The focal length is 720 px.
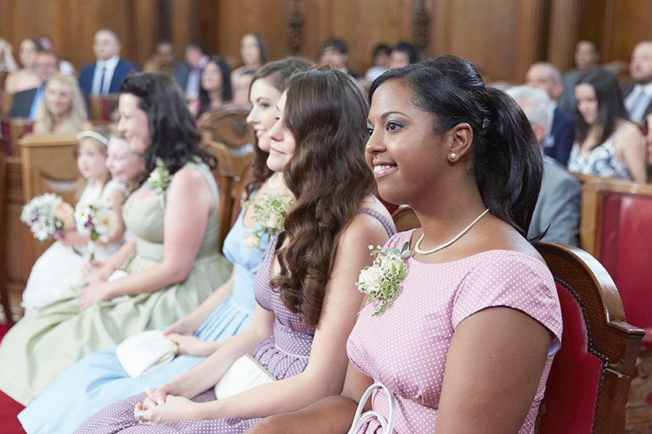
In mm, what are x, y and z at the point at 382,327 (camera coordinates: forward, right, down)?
(1343, 105, 206)

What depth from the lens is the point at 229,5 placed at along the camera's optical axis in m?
10.6

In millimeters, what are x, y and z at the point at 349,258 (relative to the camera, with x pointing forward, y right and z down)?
(1653, 53, 94)

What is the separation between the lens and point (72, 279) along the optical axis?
127 inches

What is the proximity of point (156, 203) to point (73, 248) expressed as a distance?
826 millimetres

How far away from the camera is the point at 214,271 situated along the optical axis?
9.12 ft

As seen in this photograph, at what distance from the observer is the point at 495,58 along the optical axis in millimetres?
9483

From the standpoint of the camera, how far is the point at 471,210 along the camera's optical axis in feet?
4.36

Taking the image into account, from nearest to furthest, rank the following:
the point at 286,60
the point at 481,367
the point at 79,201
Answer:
the point at 481,367 < the point at 286,60 < the point at 79,201

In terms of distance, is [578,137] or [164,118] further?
[578,137]

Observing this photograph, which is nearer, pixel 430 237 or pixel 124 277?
pixel 430 237

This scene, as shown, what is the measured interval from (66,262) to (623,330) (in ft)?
8.89

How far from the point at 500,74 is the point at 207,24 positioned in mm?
4249

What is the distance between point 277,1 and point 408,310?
31.5ft

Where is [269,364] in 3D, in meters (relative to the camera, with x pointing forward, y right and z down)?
(1.86, -0.15, 0.38)

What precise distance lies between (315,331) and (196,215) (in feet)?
3.42

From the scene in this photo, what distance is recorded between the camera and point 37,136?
393cm

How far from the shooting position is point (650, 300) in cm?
248

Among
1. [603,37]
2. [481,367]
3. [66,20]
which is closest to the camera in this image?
[481,367]

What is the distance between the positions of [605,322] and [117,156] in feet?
7.36

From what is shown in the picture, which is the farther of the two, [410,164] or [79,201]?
[79,201]

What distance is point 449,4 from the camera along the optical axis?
951 cm

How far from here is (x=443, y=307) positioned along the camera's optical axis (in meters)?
1.24
